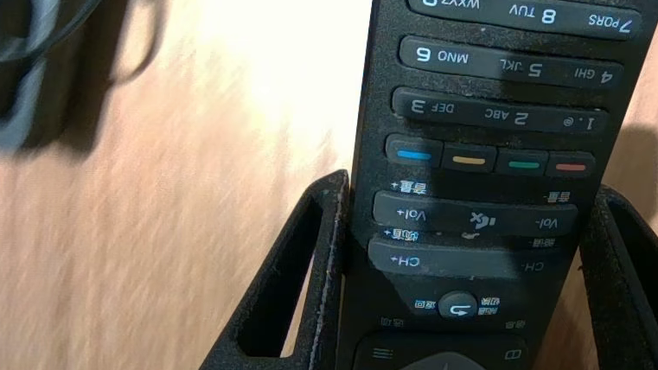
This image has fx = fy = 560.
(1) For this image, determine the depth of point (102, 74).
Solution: Around 267 mm.
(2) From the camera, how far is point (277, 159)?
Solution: Looks like 243 mm.
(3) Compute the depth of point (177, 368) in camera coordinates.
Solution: It's about 270 mm away.
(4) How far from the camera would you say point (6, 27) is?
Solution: Roughly 220 mm from the viewpoint.
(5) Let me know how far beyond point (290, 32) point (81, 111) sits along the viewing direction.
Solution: Depth difference is 38 mm.
